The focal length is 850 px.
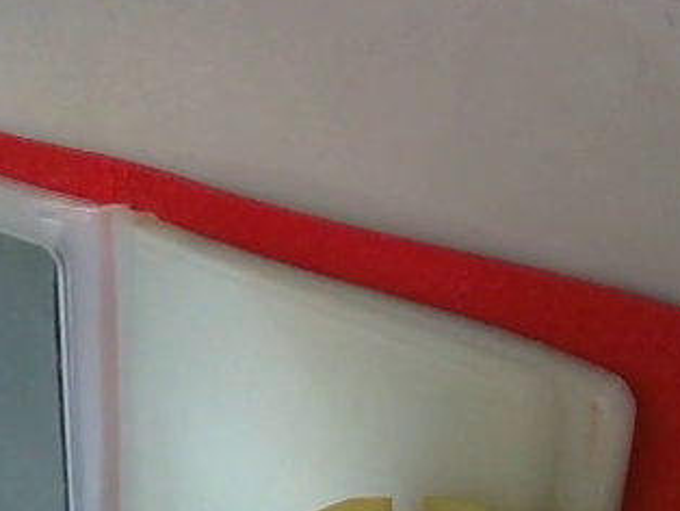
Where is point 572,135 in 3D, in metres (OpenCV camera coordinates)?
(0.023, -0.012, 0.083)

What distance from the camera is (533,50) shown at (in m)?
0.084

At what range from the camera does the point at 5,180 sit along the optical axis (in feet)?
0.441

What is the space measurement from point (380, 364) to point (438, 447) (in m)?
0.011

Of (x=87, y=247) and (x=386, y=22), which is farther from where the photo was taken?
(x=87, y=247)

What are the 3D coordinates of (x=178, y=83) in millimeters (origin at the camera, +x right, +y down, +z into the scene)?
(-21, -23, 112)

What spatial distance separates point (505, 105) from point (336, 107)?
0.021m

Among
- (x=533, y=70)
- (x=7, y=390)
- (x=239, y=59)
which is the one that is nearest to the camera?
(x=533, y=70)

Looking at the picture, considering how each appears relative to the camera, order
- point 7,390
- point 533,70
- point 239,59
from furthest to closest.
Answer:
point 7,390 > point 239,59 > point 533,70

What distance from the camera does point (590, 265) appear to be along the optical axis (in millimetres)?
85

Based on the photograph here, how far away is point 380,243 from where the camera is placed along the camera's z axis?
98mm

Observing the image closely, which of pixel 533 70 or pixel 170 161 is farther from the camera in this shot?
pixel 170 161

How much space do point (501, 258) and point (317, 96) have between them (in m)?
0.029

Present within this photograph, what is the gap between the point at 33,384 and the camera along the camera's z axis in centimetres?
13.3

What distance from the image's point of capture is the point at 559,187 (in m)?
0.085

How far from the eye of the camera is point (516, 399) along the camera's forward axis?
0.088 metres

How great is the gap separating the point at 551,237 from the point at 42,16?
82 millimetres

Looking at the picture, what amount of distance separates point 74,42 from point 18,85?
1.6 centimetres

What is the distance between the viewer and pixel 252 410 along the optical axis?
11.1 centimetres

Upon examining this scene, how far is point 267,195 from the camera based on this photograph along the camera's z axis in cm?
10.8

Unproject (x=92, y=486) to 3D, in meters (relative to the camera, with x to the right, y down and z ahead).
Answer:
(-0.037, 0.035, 0.131)

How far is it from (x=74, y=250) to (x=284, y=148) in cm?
3.7

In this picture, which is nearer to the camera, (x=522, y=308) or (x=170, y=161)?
(x=522, y=308)
